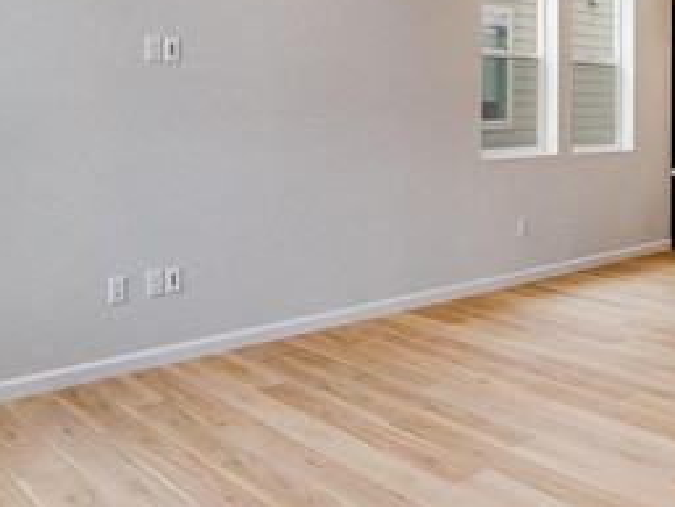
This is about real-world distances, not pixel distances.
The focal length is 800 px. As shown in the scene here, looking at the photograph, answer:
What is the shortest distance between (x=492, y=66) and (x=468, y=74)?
0.79 m

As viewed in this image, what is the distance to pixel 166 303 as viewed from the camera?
13.8ft

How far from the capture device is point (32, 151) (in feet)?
12.1

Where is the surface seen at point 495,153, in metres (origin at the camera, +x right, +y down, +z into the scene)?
(1.14, -0.72, 5.62)

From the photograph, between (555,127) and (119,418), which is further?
(555,127)

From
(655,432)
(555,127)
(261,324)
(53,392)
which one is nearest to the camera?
(655,432)

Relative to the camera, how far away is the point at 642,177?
676 centimetres

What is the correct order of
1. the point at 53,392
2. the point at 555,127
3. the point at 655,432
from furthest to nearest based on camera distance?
the point at 555,127 → the point at 53,392 → the point at 655,432

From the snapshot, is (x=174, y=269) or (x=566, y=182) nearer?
(x=174, y=269)

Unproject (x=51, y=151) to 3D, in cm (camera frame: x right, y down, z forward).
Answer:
(-128, -48, 372)

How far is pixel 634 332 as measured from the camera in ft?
15.0

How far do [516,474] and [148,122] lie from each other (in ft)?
7.69

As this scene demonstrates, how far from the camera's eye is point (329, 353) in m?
4.37

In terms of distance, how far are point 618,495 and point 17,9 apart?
309 centimetres

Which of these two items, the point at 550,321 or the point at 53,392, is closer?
the point at 53,392

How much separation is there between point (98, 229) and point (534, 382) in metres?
2.17

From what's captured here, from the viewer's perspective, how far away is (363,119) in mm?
4776

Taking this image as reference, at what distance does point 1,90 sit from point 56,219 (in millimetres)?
621

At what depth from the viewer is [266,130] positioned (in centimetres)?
437

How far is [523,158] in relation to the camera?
226 inches

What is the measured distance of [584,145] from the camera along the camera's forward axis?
654 cm

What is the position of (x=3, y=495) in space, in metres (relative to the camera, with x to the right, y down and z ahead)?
(-1.09, 0.77, 2.93)

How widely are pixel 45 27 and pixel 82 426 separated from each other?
1719 mm
